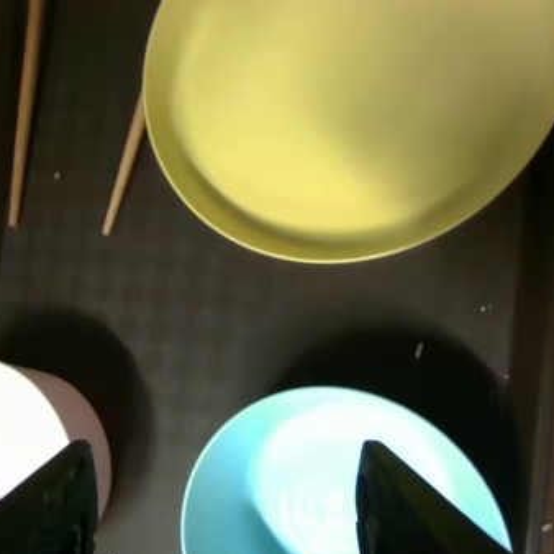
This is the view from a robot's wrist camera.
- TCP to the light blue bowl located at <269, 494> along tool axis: 0.113 metres
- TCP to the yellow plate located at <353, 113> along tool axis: 0.181 metres
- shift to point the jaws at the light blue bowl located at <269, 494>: Right 0.022 metres; down 0.115 metres
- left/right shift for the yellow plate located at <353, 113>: Right 0.059 metres
